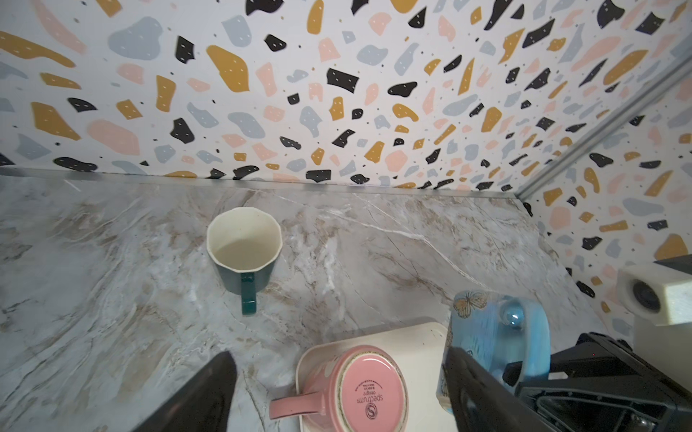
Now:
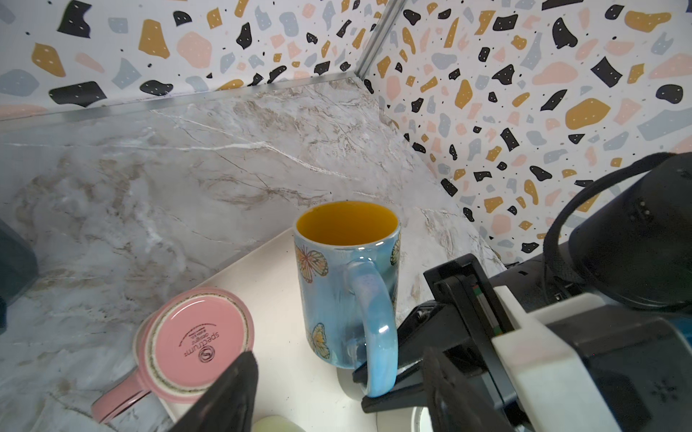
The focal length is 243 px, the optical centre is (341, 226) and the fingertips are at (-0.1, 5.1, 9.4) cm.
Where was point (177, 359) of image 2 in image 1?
[352, 402]
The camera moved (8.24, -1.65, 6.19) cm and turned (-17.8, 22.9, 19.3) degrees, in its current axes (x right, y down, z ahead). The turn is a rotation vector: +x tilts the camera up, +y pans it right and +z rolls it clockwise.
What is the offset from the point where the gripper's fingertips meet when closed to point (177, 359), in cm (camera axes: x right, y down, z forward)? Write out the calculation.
In image 1: (352, 402)
Lens distortion: small
With the camera's turn undone = (352, 402) rotated by (17.8, -22.9, -19.3) degrees = (298, 312)
Disparity in x = 298 - 177 = 121 px
Pixels from centre = 298 - 341 = -43 px
Depth = (focal length * move right - pixels from centre * move ahead) / disparity = (243 * 8.24 - (-43) * 6.19) / 121 = (2002.32 - (-266.17)) / 121 = 2268.49 / 121 = 18.7 cm
Right of the camera ≈ -12.7 cm
Down from the camera ≈ 9.5 cm
Offset = (right, down, depth) - fingertips = (-12.7, 9.5, 18.7) - (-0.1, 5.1, 9.4) = (-12.6, 4.4, 9.3) cm
Between the fingers? no
